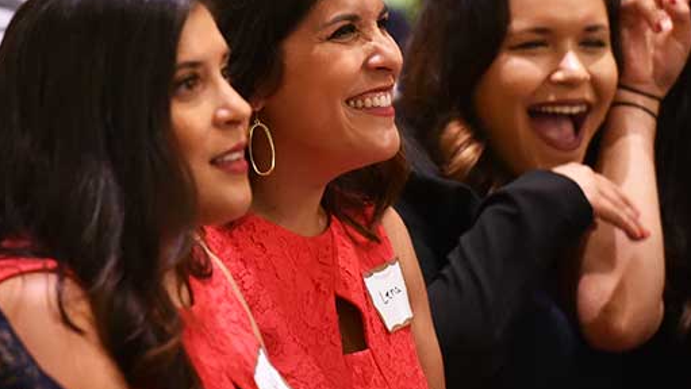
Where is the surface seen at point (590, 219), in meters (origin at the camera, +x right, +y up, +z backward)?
(0.34, -0.03, -5.58)

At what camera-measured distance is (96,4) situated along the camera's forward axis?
401 centimetres

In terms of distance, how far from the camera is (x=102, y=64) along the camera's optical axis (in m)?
3.96

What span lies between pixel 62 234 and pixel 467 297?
1465mm

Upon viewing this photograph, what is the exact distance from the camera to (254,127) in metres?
4.90

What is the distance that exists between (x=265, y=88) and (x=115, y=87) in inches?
37.1

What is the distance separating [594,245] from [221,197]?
162 centimetres

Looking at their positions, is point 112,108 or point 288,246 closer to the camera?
point 112,108

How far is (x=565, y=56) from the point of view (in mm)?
5928

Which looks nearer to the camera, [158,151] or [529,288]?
[158,151]

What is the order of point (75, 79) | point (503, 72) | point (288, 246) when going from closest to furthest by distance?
point (75, 79) < point (288, 246) < point (503, 72)

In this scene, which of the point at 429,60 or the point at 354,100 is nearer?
the point at 354,100

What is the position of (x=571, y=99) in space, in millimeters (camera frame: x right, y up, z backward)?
(337, 142, -5952)

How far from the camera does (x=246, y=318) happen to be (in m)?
4.39

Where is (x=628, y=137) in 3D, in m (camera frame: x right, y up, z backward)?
(0.43, 0.09, -6.03)

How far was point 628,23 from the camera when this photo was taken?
6.13 m

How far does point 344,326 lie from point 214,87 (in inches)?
30.8

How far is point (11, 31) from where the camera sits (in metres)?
4.11

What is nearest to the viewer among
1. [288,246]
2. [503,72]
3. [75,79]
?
[75,79]

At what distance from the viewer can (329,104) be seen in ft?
15.9

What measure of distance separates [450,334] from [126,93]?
4.54 ft

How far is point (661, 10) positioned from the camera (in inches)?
240

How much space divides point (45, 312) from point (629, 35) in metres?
2.42
